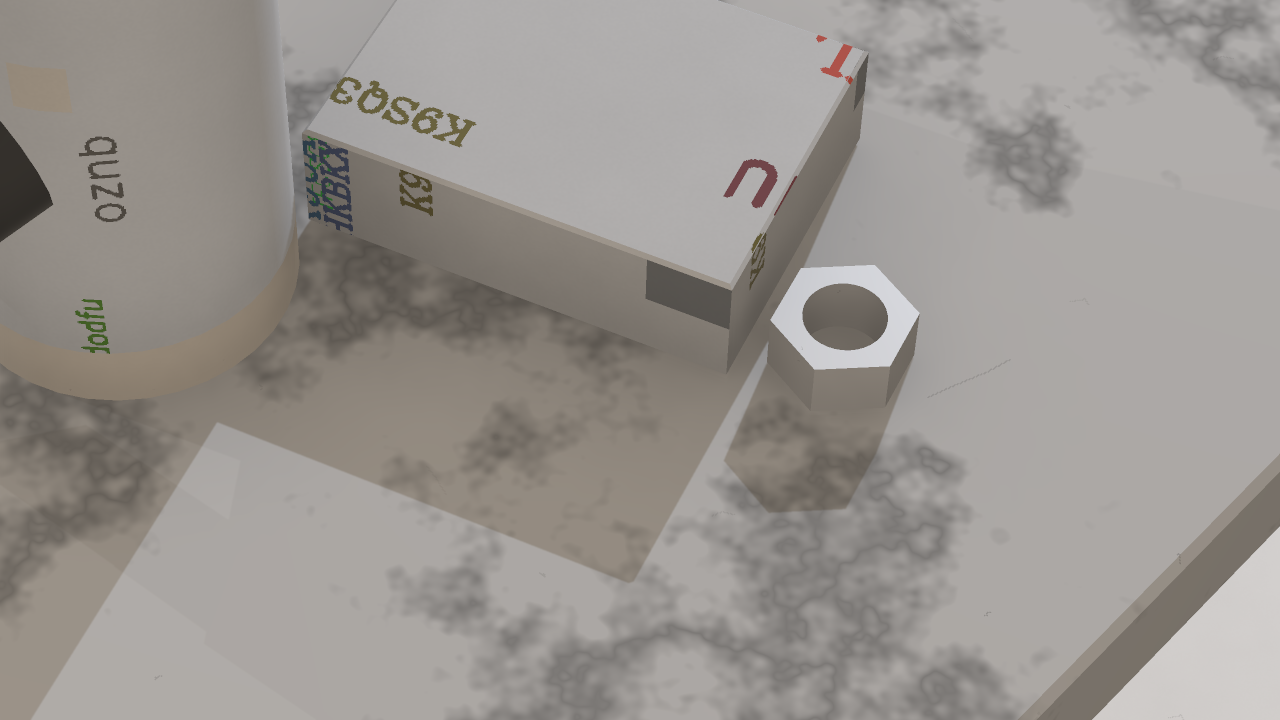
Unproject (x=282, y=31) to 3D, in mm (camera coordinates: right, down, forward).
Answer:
(-77, -70, 755)

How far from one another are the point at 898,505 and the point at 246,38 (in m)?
0.155

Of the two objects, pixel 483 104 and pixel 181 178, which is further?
pixel 483 104

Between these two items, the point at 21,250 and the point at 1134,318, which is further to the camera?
the point at 1134,318

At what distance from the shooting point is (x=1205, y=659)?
1525 millimetres

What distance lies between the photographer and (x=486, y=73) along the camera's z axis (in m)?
0.711

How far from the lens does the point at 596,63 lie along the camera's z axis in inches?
28.09

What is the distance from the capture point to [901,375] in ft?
2.295

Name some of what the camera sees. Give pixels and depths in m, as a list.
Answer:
- nut (844, 307): 0.704 m

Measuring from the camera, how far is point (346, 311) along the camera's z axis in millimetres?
708

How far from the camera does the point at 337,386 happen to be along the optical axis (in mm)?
697

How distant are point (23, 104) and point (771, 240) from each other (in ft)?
0.504

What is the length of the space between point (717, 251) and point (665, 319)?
0.020 metres

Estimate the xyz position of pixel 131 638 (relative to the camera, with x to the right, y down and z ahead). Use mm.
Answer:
(-95, 52, 659)

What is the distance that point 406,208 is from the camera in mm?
705

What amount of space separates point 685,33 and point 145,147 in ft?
0.430

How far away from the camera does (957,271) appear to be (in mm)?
718

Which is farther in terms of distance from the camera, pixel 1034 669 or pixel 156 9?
pixel 1034 669
